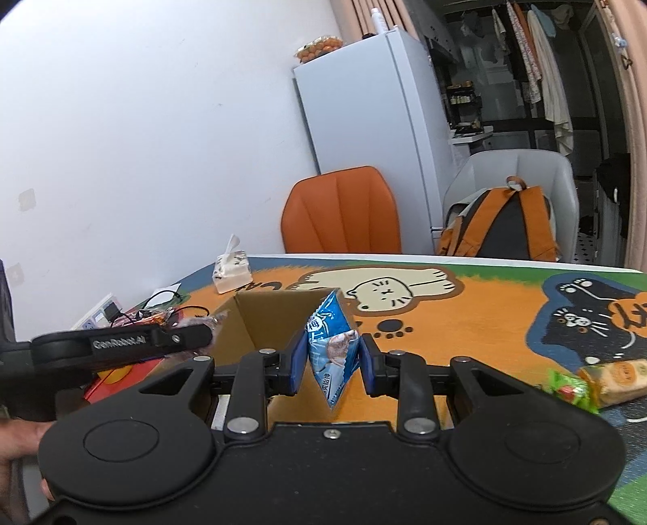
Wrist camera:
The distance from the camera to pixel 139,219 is 78 cm.
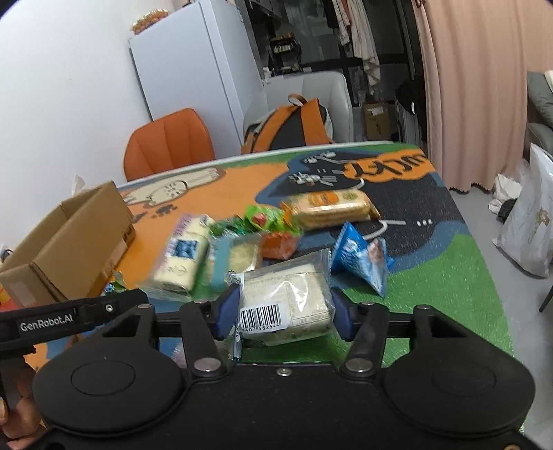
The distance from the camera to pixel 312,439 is 3 cm.
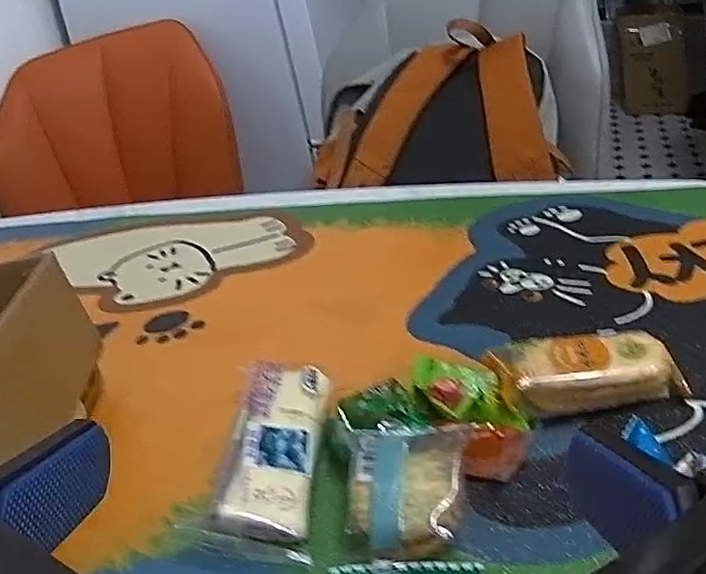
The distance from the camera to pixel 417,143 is 91 cm.
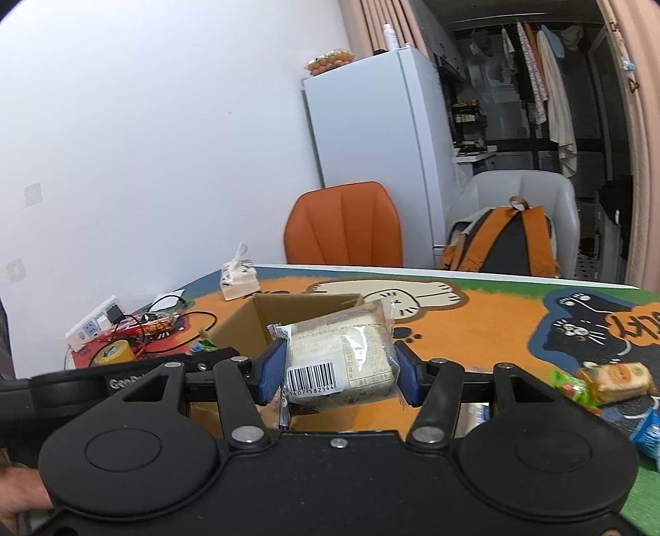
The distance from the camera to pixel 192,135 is 88 cm.
